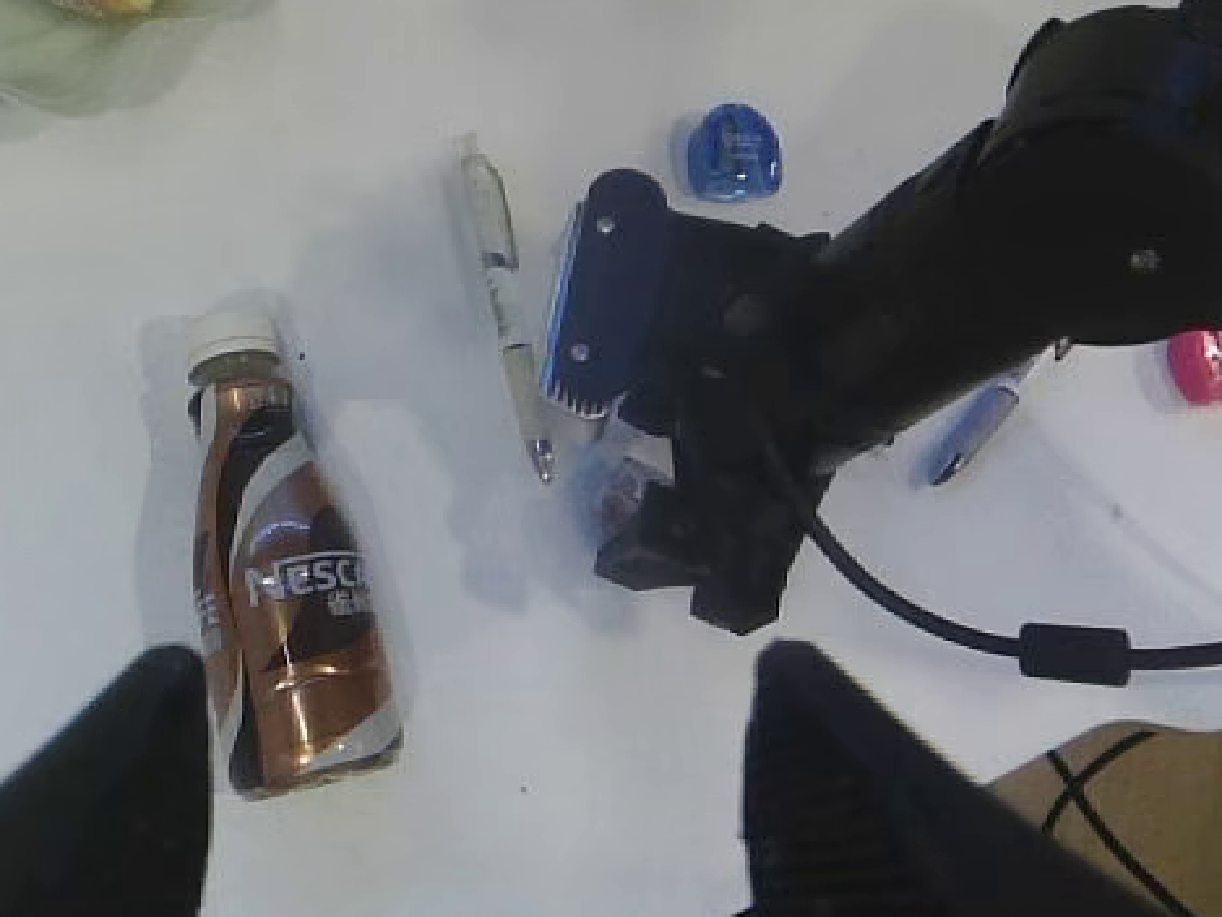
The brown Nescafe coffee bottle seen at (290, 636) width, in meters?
0.052 m
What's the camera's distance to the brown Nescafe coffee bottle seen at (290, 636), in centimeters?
40.6 cm
